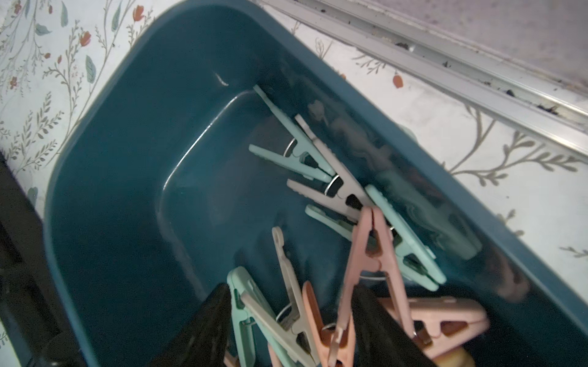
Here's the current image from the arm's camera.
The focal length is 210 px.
[request] Compute the depth of the spot at (418, 77) in camera coordinates. [m]
[reply] Around 0.127 m.
[request] From this vantage point, how far off is the blue bin at (127, 159) in m?
[reply] Around 0.137 m.
[request] Which one is closer up, the spot at (70, 18) or the spot at (485, 156)?
[reply] The spot at (485, 156).
[request] Next, the distance between the blue bin at (127, 159) and the spot at (124, 26). [m]
[reply] Around 0.156 m.
[request] In this picture, how far from the camera is the spot at (431, 327) in m?
[reply] Around 0.104 m.
[request] Next: the spot at (73, 27) or the spot at (223, 25), which is closer to the camera?
[reply] The spot at (223, 25).
